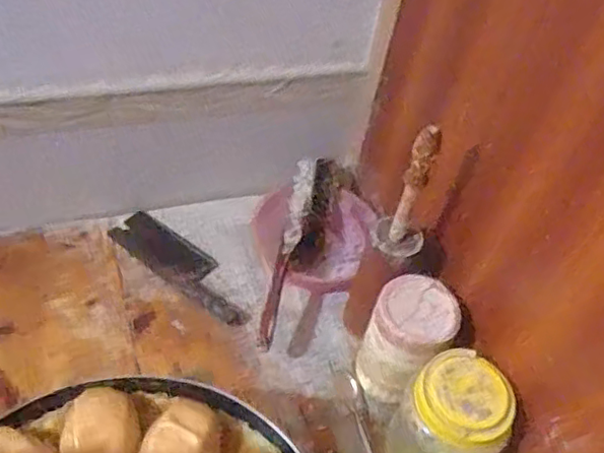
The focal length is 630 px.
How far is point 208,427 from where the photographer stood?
2.224 feet

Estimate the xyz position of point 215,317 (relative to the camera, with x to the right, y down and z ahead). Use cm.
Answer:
(-13.9, 14.7, 100.7)

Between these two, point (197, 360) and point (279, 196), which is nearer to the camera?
point (197, 360)

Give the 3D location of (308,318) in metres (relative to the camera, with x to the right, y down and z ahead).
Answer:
(0.010, 0.149, 1.014)

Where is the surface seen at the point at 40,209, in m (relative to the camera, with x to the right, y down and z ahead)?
(-0.449, -0.029, 1.074)

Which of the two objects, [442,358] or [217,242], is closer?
[442,358]

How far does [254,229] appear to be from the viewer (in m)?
1.13

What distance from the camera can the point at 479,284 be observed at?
2.863ft

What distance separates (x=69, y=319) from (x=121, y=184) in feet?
0.82

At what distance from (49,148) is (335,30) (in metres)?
0.48

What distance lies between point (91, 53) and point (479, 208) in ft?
1.85

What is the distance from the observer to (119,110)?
96.1 centimetres

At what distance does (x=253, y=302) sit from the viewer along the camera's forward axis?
1.02 m

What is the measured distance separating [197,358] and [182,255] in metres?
0.21

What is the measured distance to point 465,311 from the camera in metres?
0.90

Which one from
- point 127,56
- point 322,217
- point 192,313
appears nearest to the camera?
point 127,56

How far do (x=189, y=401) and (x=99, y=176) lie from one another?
1.642 ft

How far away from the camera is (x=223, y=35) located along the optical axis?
908 mm

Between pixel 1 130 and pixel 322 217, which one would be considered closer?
pixel 1 130

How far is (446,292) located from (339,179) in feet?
1.24

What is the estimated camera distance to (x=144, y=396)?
0.71m

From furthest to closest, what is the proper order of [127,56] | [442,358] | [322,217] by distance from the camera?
1. [322,217]
2. [127,56]
3. [442,358]

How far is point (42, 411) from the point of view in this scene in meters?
0.70
